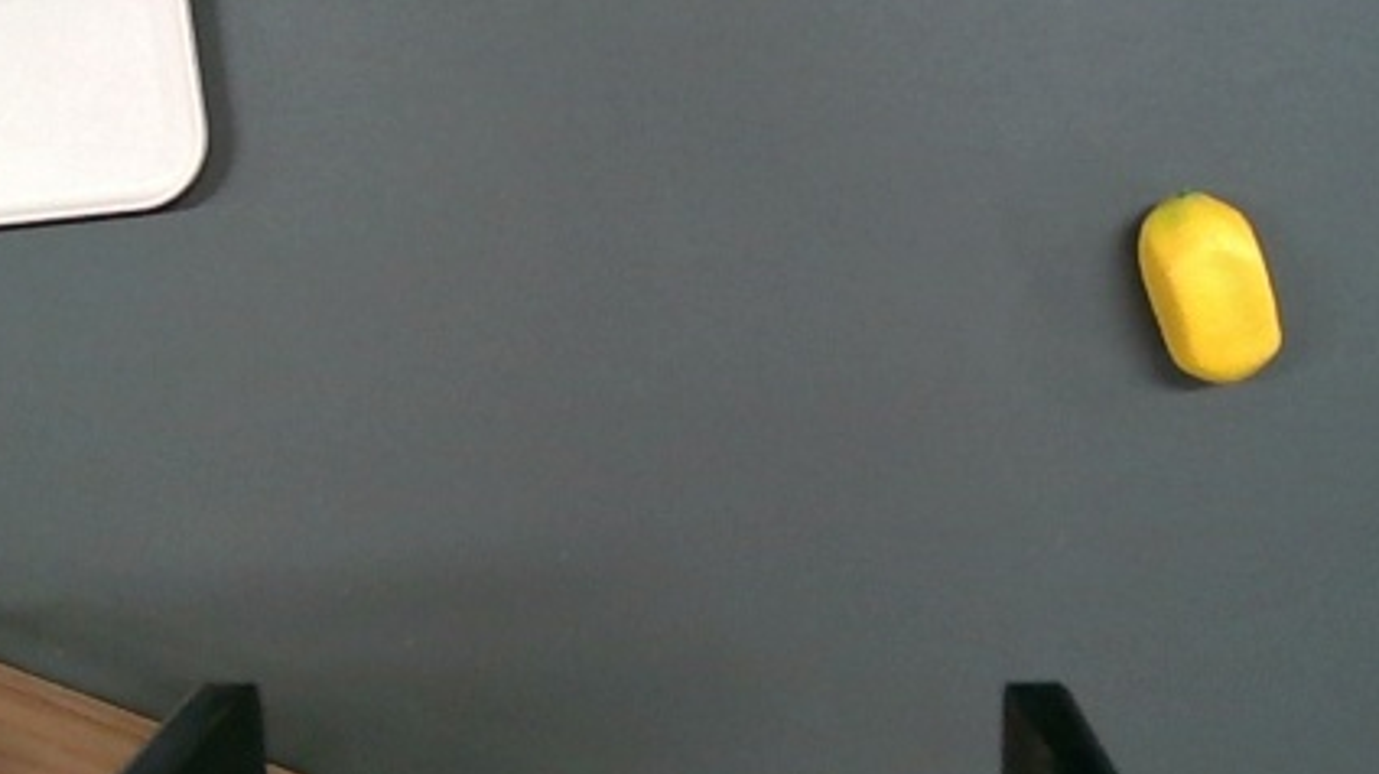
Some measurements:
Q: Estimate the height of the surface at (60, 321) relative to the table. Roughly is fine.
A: 0 cm
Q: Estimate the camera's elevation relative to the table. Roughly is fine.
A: 56 cm
